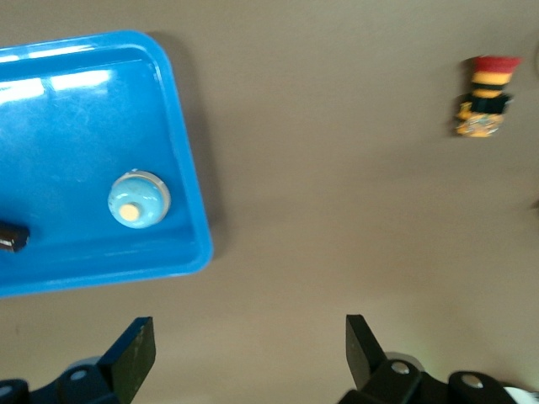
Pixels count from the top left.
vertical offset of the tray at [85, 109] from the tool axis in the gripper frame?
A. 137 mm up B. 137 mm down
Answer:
A
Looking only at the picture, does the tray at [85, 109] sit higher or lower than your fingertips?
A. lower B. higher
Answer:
B
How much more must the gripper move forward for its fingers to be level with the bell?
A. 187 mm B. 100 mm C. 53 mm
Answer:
A
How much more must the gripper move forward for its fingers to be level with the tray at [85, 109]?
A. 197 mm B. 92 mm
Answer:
A
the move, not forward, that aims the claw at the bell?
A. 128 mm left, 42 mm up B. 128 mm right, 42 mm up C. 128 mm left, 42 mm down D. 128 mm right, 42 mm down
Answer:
A
